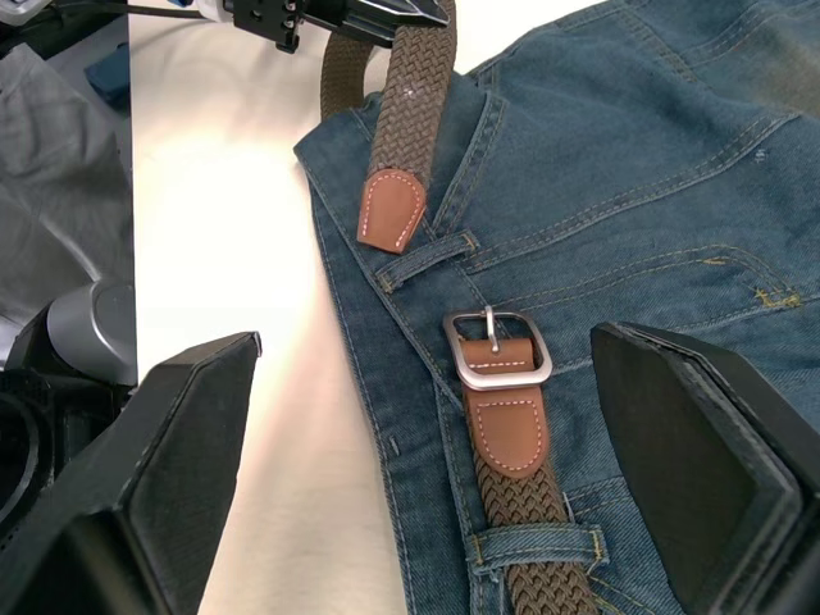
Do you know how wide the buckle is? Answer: 3.8 centimetres.
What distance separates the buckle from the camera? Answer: 21.0 centimetres.
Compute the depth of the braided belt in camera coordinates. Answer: 23.7 centimetres.
